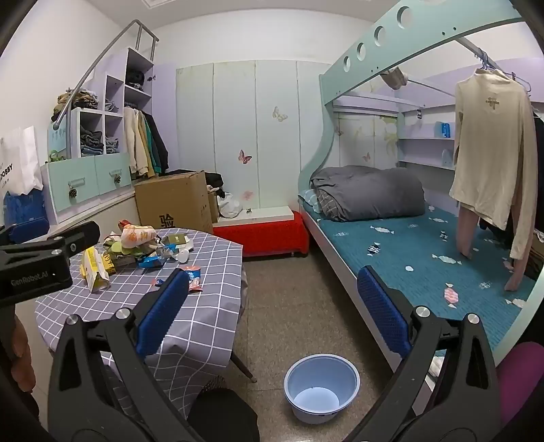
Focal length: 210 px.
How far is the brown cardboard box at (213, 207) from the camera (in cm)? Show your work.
Physical size: about 25.1 cm
Edges: (211, 192), (216, 222)
Apparent size = sqrt((216 - 211)^2 + (222 - 192)^2) = 30 px
Depth = focal length * physical size / apparent size = 210 * 25.1 / 30 = 175.7 cm
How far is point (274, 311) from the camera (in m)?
1.184
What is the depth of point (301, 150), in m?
1.904
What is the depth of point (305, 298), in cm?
128.0
